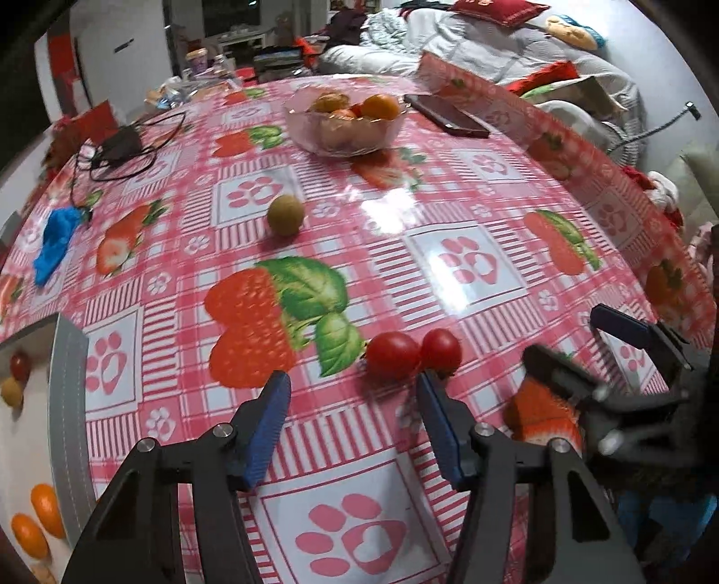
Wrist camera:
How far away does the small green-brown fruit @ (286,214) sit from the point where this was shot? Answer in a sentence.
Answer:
The distance between the lens and the small green-brown fruit @ (286,214) is 164 millimeters.
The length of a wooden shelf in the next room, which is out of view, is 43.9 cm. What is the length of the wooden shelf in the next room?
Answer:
The wooden shelf is 43.9 cm long.
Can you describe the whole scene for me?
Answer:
A table covered with a pink and white cloth with strawberry and paw prints has small fruits, a glass bowl and a few other items on it. Black gripper fingers reach in from the bottom, and part of a grey-edged tray is at the left. Behind the table is a cluttered room with a seat or bed piled with cloths and cushions.
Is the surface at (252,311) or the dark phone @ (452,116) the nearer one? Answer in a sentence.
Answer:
For the surface at (252,311) versus the dark phone @ (452,116), closer to the camera is the surface at (252,311).
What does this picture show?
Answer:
It shows a robot gripper over a table with a patterned pink cloth and several small fruits.
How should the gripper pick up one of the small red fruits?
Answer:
Close the fingers slowly around its sides and squeeze gently so it doesn't get crushed.
